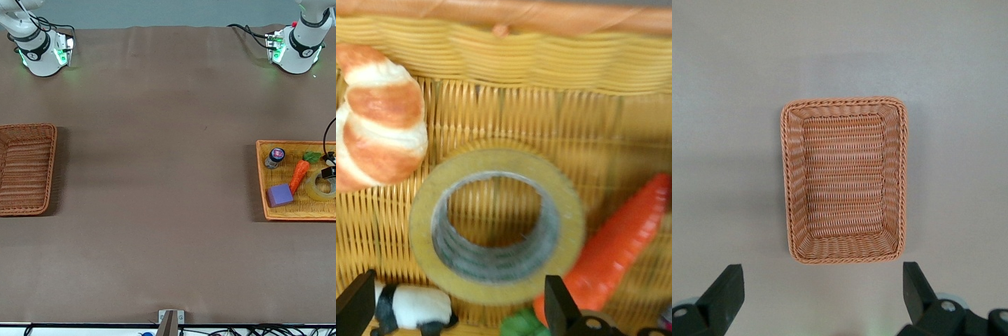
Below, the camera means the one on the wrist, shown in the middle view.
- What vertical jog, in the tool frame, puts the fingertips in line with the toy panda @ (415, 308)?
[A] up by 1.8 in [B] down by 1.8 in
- B
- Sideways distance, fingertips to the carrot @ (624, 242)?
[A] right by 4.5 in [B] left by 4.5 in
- A
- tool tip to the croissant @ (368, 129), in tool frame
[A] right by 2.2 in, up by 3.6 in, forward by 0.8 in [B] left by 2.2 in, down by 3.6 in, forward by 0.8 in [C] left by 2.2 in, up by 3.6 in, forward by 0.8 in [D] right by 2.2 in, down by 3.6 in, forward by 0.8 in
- C
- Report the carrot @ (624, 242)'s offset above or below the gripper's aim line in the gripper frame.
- up by 0.6 in
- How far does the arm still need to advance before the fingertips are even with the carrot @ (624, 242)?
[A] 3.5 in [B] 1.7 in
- B
